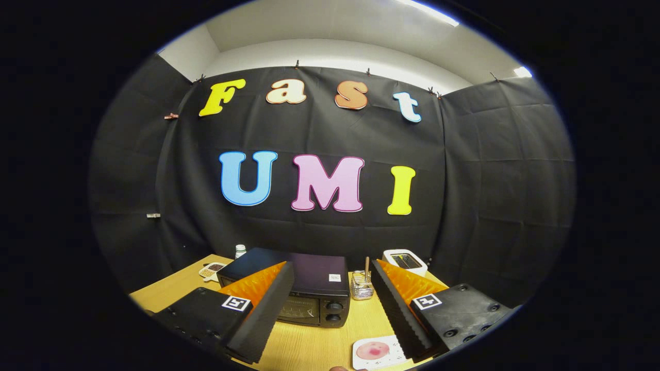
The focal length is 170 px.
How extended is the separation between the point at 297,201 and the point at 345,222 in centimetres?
27.8

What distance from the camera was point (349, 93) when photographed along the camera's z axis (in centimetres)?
89.8

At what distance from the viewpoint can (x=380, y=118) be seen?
920 mm

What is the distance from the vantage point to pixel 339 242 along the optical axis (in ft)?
2.798

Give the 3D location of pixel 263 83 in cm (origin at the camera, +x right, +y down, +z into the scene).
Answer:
(-46.8, -82.2, 81.6)

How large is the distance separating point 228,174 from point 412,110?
124.3cm

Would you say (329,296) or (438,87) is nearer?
(329,296)

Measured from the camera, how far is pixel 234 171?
0.790m

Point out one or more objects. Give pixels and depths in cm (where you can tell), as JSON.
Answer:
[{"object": "white-capped bottle", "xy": [241, 250]}, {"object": "wooden table", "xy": [304, 346]}, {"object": "small tray", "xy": [212, 270], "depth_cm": 54.9}, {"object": "white square plate", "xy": [376, 352]}, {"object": "black toaster oven", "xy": [314, 290], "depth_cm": 31.0}]

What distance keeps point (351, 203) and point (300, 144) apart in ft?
1.472

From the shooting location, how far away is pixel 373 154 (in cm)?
89.6

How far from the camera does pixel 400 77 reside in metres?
0.988

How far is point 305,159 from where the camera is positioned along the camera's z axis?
84.4 centimetres

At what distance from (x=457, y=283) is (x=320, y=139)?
4.518 feet

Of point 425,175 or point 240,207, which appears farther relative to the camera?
point 425,175

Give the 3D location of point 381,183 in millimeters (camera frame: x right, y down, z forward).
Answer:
(257, -54, 898)

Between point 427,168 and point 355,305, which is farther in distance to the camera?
point 427,168

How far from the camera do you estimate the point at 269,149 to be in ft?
2.699
